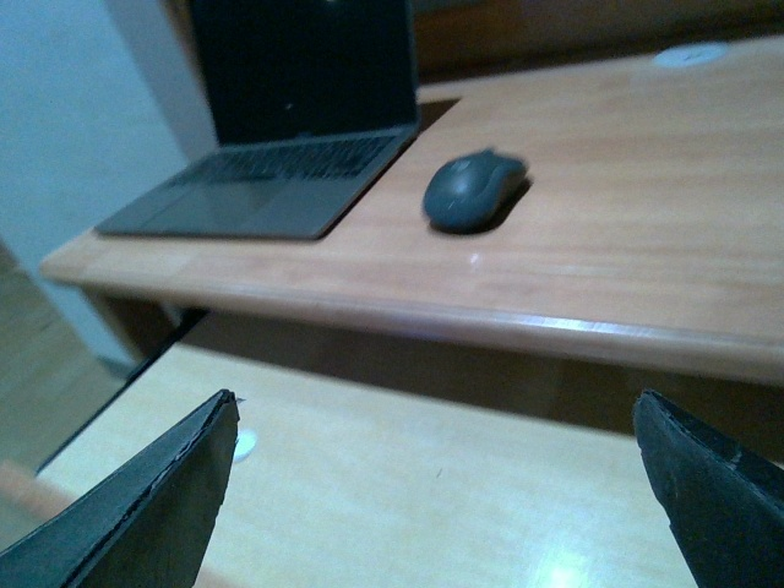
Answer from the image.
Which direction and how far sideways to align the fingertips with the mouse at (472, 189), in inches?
The lateral shift required before the jaws line up with the mouse at (472, 189) is 1.6in to the right.
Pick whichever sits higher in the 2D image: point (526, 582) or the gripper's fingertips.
In the 2D image, the gripper's fingertips appear higher than point (526, 582).
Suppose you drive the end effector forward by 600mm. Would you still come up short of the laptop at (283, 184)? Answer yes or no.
no
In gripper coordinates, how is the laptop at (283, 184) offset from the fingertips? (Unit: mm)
In the gripper's frame, the offset from the fingertips to the laptop at (283, 184) is 109mm to the left, 62mm down and 362mm forward.
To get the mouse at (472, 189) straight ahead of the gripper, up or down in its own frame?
For pointing at the mouse at (472, 189), the required vertical shift in the gripper's own frame is down.
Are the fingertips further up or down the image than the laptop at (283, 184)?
In the image, the fingertips appear further down.
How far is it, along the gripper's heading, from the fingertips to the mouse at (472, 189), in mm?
Counting only the direction the gripper points, the mouse at (472, 189) is ahead of the jaw tips by 222mm.
